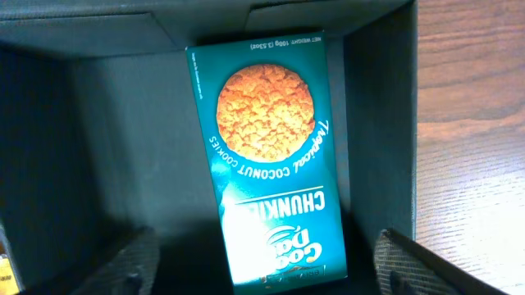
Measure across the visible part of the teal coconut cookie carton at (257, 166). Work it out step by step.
True size: about 7.4 cm
Edges: (211, 172), (334, 157)
Size in pixels = sqrt((334 - 211)^2 + (172 - 157)^2) = 124 px
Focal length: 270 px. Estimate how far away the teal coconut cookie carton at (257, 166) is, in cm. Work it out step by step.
Distance = focal length * true size / size in pixels = 270 * 7.4 / 124 = 16.1 cm
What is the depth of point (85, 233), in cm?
16.7
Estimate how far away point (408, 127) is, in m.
0.140
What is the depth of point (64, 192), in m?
0.152
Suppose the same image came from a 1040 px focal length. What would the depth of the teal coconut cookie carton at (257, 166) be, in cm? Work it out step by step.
Distance = focal length * true size / size in pixels = 1040 * 7.4 / 124 = 62.1 cm
